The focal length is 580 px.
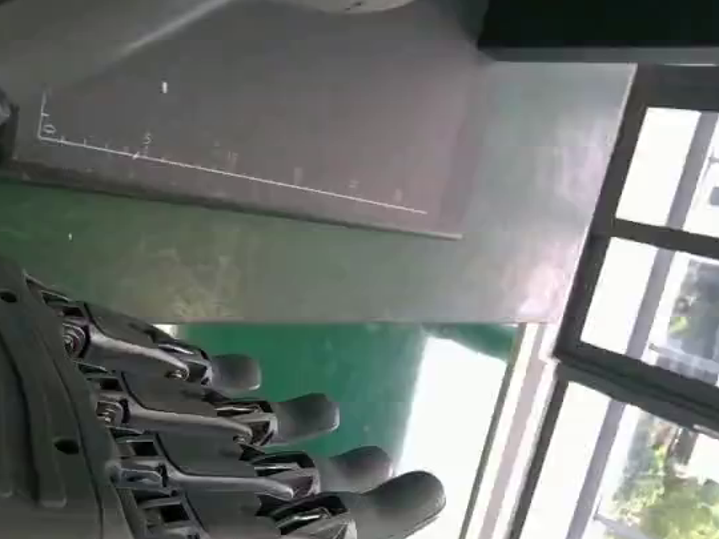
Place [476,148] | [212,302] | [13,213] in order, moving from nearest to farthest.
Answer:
[13,213] < [212,302] < [476,148]

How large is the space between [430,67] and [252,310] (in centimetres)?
19.4

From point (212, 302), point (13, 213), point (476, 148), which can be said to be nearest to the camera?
point (13, 213)

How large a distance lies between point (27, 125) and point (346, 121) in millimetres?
174

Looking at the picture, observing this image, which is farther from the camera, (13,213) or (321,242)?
(321,242)

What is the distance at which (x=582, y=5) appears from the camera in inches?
14.10

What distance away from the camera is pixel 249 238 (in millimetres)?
322

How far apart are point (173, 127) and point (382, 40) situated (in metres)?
0.15

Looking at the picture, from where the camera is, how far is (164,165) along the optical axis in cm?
25.8

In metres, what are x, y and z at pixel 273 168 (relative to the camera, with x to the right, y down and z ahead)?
(-0.046, -0.054, 0.305)

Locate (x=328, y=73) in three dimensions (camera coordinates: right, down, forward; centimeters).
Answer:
(-1.8, -10.7, 31.5)

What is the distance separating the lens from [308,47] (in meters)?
0.30

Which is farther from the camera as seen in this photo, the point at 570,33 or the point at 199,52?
the point at 570,33

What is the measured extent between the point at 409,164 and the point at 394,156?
0.059 feet

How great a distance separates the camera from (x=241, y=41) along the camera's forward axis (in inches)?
10.65

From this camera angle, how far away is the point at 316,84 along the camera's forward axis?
1.020 feet

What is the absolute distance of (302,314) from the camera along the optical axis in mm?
373

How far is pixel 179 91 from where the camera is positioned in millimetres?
253

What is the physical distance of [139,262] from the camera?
0.28 m

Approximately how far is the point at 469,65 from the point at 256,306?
224 millimetres

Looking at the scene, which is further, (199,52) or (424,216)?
(424,216)

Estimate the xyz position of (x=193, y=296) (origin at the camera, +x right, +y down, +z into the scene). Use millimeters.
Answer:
(-91, 15, 308)

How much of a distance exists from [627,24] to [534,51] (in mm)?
59
